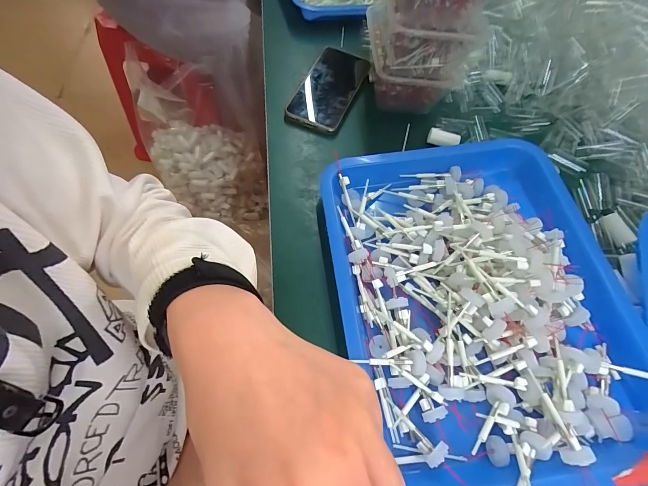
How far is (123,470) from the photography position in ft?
1.062

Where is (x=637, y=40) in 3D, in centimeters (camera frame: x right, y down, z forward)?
(47.0, -30.4, 47.5)

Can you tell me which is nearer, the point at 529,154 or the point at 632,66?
the point at 529,154

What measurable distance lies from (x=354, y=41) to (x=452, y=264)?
456 mm

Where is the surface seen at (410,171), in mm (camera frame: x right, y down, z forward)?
(103, -86, 380)

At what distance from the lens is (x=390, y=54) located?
1.417 ft

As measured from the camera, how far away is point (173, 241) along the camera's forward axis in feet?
0.697

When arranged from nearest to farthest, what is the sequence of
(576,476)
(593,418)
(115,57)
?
(576,476) → (593,418) → (115,57)

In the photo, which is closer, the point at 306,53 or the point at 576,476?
the point at 576,476

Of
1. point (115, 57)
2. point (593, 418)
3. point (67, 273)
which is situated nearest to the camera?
point (67, 273)

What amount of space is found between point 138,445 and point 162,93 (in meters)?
0.718

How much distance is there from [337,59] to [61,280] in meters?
0.452

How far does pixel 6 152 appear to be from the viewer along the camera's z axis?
17.9 centimetres

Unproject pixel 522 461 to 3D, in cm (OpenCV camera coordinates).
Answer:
(14.8, 16.3, 23.6)

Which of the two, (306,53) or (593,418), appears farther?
(306,53)

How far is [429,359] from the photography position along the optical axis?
275 millimetres

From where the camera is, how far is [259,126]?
1062 mm

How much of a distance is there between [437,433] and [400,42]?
423mm

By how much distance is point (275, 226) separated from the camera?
356mm

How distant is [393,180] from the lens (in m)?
0.385

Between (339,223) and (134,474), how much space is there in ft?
1.113

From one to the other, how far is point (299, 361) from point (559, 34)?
655mm

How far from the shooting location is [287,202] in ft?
1.220
